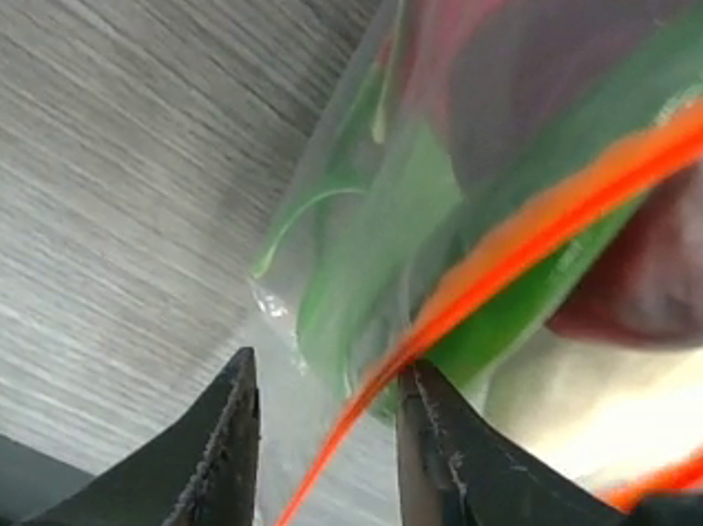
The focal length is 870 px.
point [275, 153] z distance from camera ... 0.27 m.
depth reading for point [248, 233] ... 0.28 m.
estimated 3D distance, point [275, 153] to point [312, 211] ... 0.02 m.
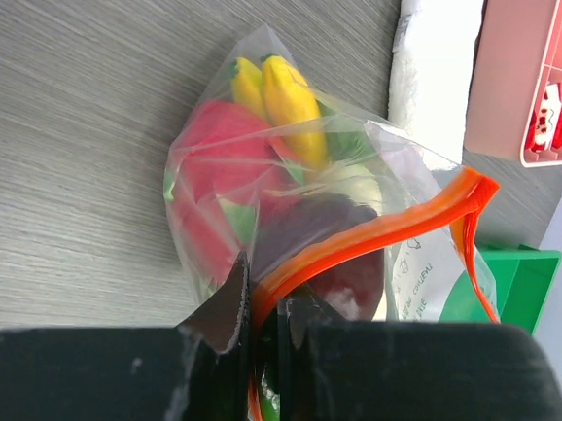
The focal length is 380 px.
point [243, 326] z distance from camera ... 0.08 m.
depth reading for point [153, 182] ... 0.29 m.
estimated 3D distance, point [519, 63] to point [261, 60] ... 0.33 m.
